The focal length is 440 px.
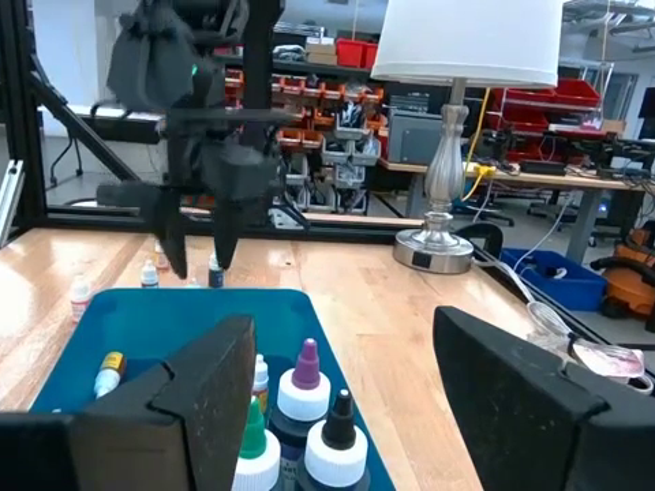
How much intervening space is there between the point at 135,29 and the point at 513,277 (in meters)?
0.56

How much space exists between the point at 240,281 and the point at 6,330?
26.6 centimetres

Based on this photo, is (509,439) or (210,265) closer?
(509,439)

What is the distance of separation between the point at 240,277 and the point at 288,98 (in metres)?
1.77

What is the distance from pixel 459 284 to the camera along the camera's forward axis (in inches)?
25.87

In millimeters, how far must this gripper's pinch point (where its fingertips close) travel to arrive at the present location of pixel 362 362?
341

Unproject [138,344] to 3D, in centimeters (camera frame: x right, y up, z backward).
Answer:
(-17.0, -8.9, -38.7)

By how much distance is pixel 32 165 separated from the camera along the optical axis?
667 millimetres

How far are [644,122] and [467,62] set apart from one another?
3.52m

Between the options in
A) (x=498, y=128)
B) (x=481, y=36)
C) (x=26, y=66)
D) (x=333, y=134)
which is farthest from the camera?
(x=498, y=128)

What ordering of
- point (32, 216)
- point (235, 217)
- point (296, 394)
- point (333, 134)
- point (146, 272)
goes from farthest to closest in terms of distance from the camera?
point (333, 134) → point (32, 216) → point (146, 272) → point (235, 217) → point (296, 394)

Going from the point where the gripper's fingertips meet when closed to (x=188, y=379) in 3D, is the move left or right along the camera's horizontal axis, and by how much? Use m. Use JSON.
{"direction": "left", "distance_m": 0.025}

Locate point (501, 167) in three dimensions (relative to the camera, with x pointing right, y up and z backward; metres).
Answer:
(0.970, 0.439, -2.532)

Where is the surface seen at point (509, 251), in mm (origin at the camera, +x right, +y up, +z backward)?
(1152, -39, -2873)

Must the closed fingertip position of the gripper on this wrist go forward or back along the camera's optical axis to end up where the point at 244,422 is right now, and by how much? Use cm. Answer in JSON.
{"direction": "back", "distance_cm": 1.9}

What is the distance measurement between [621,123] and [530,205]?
101.3 centimetres

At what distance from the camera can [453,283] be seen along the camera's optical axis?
655 mm

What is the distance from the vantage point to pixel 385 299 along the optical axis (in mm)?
581

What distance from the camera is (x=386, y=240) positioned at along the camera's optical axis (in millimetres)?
804

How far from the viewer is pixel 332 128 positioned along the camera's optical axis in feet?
7.47

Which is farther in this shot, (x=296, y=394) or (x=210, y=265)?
(x=210, y=265)

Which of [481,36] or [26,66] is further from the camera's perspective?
[26,66]

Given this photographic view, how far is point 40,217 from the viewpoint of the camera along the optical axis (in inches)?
27.55

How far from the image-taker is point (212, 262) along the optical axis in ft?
1.85

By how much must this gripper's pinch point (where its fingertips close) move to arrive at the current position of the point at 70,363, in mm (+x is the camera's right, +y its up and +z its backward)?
(-190, -67, -199)

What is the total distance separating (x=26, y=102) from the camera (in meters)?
0.63

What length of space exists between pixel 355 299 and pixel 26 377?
0.36m
